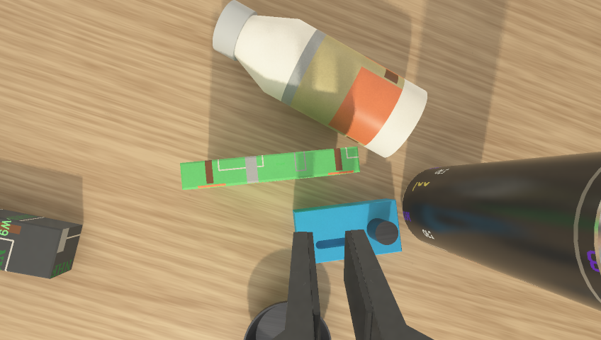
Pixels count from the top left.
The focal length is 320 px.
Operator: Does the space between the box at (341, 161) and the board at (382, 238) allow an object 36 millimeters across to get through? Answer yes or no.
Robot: no
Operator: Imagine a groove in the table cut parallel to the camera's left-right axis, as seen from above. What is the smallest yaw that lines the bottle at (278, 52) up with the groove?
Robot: about 28 deg
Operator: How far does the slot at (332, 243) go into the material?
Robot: about 6 millimeters
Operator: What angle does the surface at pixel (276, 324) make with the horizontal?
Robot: about 0 deg
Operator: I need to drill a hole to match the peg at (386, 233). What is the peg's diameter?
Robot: about 13 millimeters
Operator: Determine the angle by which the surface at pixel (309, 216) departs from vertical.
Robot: about 90 deg
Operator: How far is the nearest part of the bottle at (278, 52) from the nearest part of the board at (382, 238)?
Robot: about 27 millimeters
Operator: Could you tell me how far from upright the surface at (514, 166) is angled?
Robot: about 0 deg
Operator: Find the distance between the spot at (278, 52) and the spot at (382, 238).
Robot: about 116 millimeters
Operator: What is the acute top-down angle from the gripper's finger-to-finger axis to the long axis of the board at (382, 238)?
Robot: about 4 deg
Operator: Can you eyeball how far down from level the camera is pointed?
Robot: about 84 deg
